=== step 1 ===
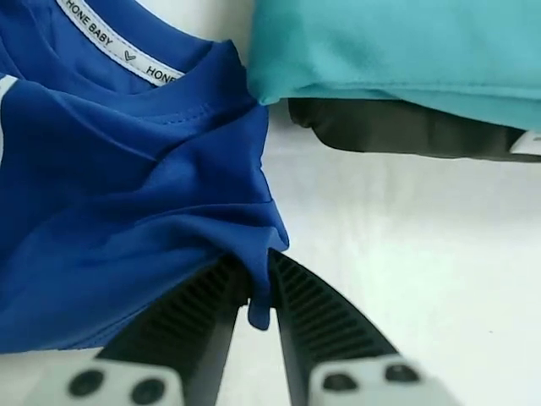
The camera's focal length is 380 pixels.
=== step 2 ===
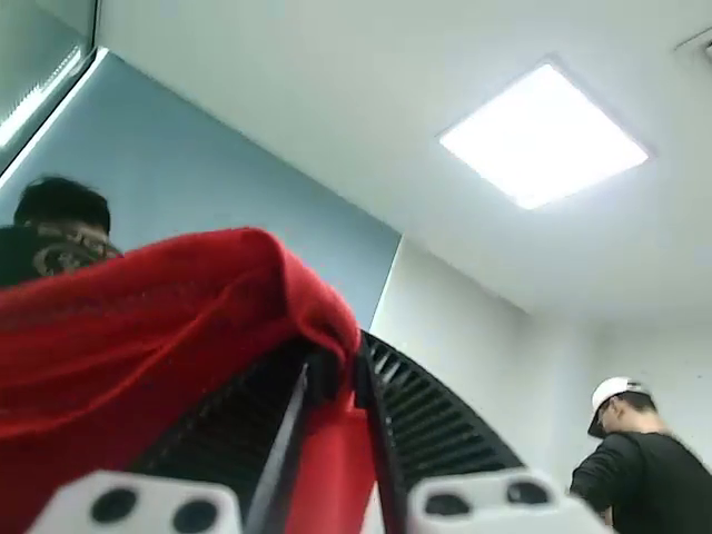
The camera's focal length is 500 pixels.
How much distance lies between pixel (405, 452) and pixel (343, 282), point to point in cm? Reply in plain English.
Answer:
That's roughly 242.9 cm.
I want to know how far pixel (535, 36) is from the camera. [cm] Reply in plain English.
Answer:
Somewhere near 156.7 cm.
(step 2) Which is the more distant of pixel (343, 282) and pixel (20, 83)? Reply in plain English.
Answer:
Probably pixel (343, 282).
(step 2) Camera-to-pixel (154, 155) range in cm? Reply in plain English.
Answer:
Depth: 221.3 cm.
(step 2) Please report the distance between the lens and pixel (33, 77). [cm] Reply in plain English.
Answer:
Around 195.4 cm.
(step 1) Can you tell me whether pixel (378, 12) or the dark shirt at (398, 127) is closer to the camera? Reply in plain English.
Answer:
Pixel (378, 12) is the nearer one.
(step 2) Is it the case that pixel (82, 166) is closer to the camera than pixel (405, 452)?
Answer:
no
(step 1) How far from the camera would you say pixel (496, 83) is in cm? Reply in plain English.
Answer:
It's 10.9 cm away.
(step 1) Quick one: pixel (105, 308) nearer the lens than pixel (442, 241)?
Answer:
yes
